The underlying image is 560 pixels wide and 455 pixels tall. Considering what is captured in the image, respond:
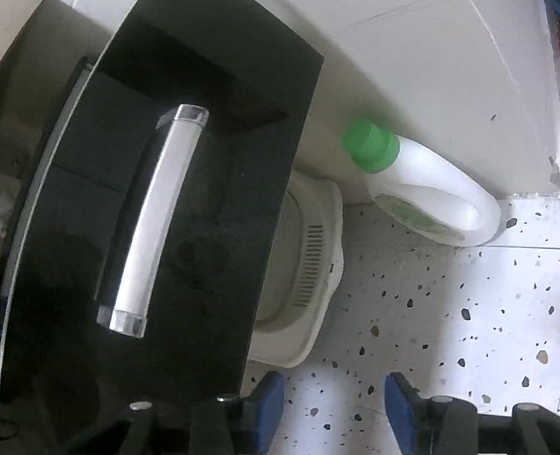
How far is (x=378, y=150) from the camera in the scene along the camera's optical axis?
45.3 cm

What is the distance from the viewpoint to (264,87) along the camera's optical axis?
1.051ft

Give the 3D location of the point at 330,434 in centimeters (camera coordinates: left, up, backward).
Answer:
(-8.4, -37.0, -64.1)

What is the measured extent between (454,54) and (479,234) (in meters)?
0.287

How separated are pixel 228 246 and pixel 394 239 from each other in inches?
18.47

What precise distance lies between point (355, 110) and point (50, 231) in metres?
0.390

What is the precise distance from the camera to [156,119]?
259 millimetres

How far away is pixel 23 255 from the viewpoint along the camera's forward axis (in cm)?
19.8

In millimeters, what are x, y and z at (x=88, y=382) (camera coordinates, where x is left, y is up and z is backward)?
(125, -92, -217)

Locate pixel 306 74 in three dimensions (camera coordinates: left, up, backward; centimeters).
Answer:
(-2.1, 14.4, -35.2)

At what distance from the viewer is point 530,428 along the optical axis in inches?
2.51

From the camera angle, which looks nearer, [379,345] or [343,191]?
[379,345]

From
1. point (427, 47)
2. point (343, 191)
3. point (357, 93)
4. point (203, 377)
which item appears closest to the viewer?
point (203, 377)

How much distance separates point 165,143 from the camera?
0.765 feet

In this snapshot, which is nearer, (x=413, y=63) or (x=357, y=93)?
(x=413, y=63)

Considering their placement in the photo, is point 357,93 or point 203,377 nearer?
point 203,377

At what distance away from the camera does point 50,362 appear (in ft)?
0.665

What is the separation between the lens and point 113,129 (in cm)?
23.8

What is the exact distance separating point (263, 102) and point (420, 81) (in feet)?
0.618

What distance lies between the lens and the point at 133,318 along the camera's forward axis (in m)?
0.208

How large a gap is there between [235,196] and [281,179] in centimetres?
4.8

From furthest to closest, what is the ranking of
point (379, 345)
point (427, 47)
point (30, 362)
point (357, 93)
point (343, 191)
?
point (343, 191)
point (379, 345)
point (357, 93)
point (427, 47)
point (30, 362)

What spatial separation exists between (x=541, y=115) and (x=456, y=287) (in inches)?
11.80
